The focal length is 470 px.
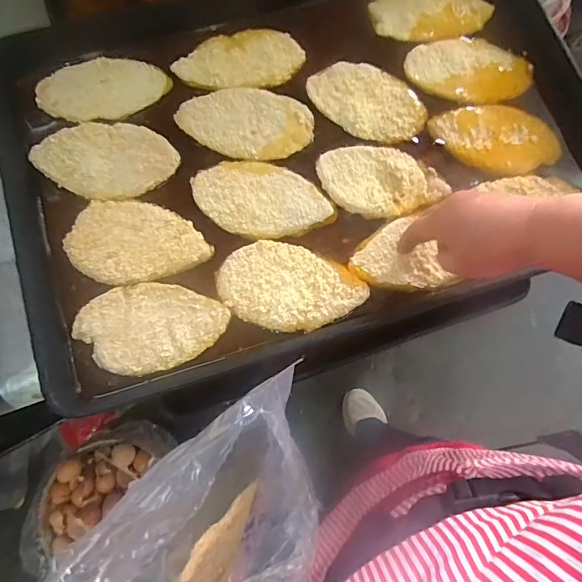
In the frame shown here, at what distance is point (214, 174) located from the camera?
49.5 cm

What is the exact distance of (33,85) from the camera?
512 millimetres

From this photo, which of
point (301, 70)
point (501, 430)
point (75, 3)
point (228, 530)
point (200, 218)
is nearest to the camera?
point (228, 530)

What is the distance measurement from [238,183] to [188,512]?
1.078 feet

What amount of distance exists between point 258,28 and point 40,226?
327 millimetres

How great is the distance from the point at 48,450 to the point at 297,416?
2.076 ft

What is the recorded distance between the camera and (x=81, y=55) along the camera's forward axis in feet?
1.744

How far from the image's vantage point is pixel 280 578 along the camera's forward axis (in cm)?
29.1

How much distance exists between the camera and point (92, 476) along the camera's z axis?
92.6 centimetres

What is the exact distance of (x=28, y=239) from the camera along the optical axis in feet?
1.495

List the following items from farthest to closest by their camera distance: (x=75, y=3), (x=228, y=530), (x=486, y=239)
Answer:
(x=75, y=3)
(x=228, y=530)
(x=486, y=239)

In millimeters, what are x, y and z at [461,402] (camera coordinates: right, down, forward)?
(460, 300, 1258)

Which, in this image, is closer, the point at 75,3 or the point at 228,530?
the point at 228,530

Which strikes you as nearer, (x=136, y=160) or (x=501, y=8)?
(x=136, y=160)

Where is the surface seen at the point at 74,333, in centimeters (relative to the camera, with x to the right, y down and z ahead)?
(-20.8, 4.1, 45.0)

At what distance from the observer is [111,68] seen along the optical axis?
0.524 m

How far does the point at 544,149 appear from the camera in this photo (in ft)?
1.686

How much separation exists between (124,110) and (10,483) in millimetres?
1056

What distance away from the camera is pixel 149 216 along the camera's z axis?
479 mm

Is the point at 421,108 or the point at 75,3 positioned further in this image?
the point at 75,3

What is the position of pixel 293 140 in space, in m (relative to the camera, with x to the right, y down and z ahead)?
(0.003, -0.162, 0.505)

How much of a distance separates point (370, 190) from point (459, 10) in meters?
0.266

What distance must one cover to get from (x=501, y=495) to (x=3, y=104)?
0.572m
